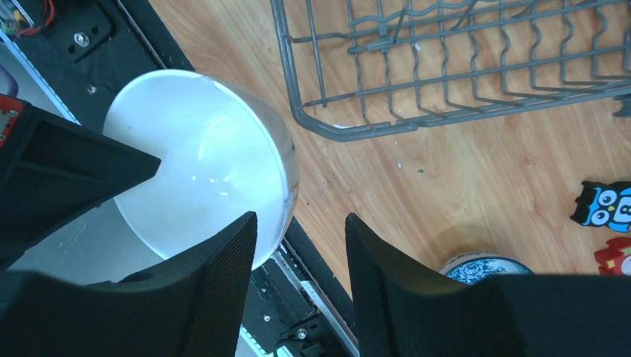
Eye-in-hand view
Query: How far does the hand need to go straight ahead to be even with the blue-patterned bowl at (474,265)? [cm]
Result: To be level with the blue-patterned bowl at (474,265), the gripper must still advance 6.8 cm.
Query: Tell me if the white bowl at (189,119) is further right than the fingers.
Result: No.
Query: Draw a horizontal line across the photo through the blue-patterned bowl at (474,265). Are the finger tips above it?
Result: Yes.
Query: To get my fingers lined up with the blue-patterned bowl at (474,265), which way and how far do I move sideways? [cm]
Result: Centering the tool tip on the blue-patterned bowl at (474,265) calls for a sideways translation of 18.0 cm to the right.
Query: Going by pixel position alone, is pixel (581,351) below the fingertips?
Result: Yes.
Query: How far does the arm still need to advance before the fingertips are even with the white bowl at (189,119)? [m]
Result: Depth-wise, along the approach, the white bowl at (189,119) lies in front of the fingers by 0.078 m.
